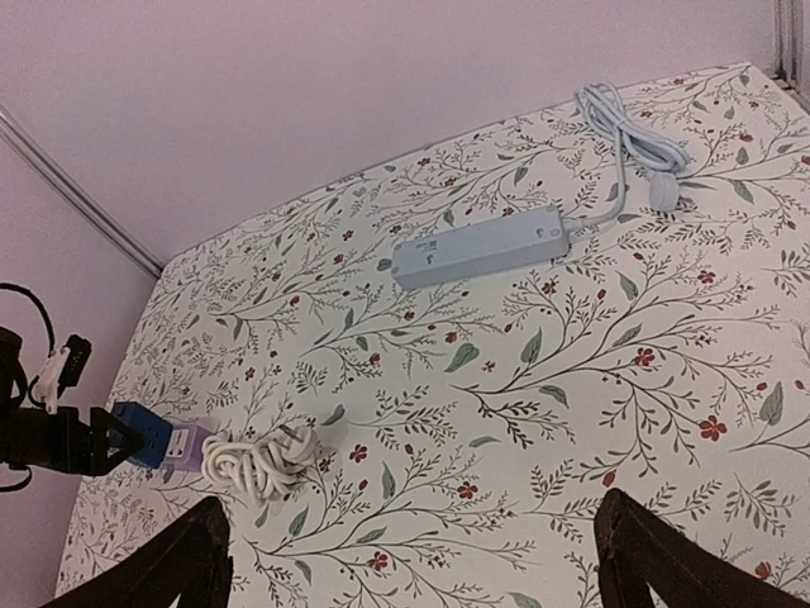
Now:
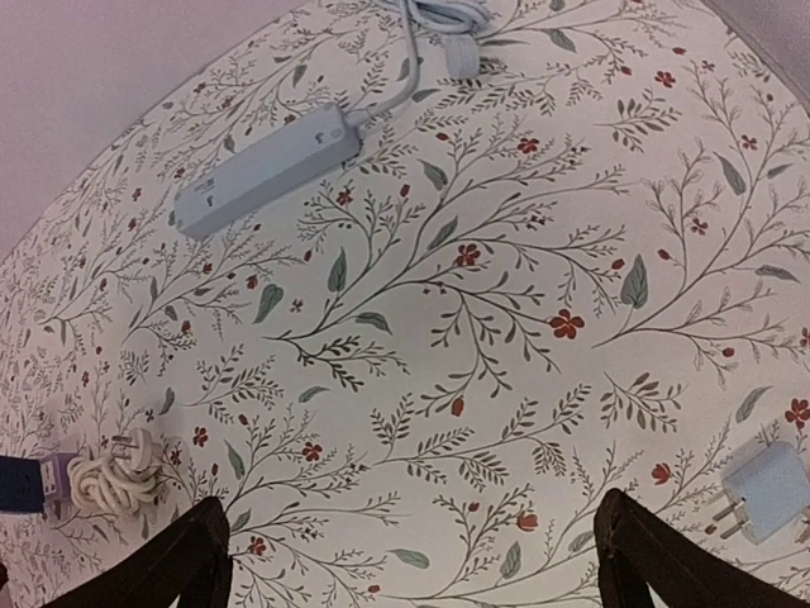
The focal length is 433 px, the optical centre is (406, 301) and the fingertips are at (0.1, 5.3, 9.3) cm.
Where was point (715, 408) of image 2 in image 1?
out of view
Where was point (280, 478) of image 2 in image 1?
[427, 506]
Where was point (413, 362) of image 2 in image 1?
[580, 434]
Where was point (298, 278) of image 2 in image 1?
[495, 344]
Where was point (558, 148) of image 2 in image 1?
[730, 284]
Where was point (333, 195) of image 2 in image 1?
[539, 284]
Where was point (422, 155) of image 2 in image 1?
[619, 268]
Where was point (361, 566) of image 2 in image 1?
[475, 602]
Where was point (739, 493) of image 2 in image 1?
out of view
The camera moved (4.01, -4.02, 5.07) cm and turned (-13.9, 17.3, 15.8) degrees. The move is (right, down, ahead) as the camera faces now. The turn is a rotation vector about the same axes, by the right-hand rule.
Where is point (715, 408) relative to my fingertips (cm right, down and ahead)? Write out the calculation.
Same point in image 1: out of view, so can't triangulate
Depth by eye ≈ 19.8 cm
Right of the camera ≈ 17.6 cm
Down from the camera ≈ 6.1 cm
From the fingertips = (right, down, depth) - fingertips = (17.6, 6.1, 19.8) - (0.1, 5.3, 9.3) = (17.5, 0.8, 10.5) cm
Would closing now pinch that exact spot? no
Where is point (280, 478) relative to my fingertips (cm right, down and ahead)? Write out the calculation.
Same point in image 1: (427, 506)
Lens distortion: significant, but it mostly cancels in the depth
With the camera's turn undone = (427, 506) rotated by (13.9, -17.3, -15.8) degrees = (337, 396)
Disparity in y = 396 - 478 = -82 px
Pixels from centre = 396 - 301 = 95 px
Depth = (focal length × move down - pixels from centre × move ahead) / disparity = (433 × (-4.02) - 95 × 5.07) / (-82) = (-1740.66 - 481.65) / (-82) = -2222.31 / (-82) = 27.1 cm
Right of the camera ≈ -8.7 cm
Down from the camera ≈ 12.1 cm
From the fingertips = (right, down, depth) - fingertips = (-8.7, 12.1, 27.1) - (0.1, 5.3, 9.3) = (-8.8, 6.8, 17.8) cm
Would closing now pinch that exact spot? no
